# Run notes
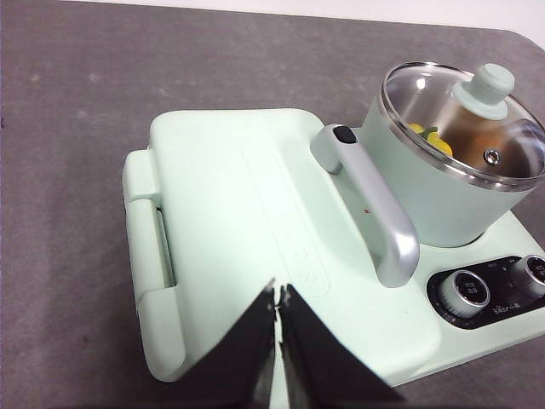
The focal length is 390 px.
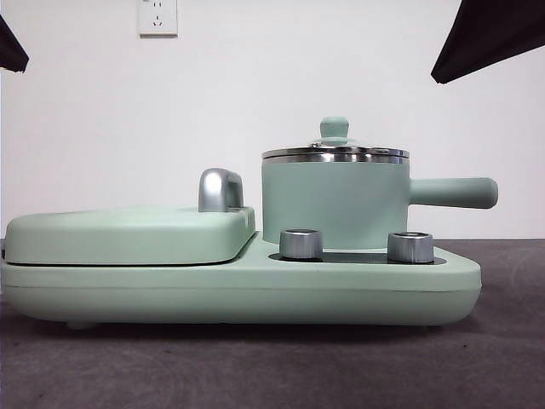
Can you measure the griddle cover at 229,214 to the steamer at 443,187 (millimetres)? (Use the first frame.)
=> 166 mm
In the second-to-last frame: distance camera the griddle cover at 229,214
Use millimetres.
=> 280 mm
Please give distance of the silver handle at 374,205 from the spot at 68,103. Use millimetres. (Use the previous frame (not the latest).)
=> 367 mm
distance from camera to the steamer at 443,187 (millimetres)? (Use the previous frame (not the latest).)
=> 301 mm
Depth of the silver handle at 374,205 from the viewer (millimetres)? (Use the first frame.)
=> 272 mm
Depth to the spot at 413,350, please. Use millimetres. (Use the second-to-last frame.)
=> 244 mm
